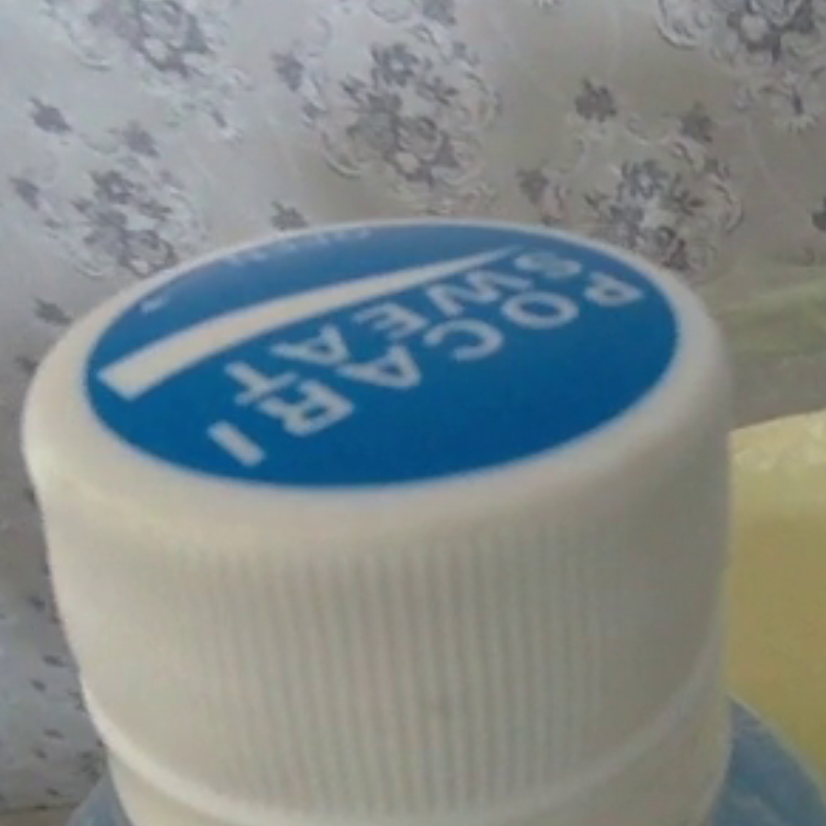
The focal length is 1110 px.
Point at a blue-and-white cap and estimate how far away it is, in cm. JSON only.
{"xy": [381, 481], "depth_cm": 5.1}
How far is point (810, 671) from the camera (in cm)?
33.0
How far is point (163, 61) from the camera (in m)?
0.356
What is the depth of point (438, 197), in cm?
37.7
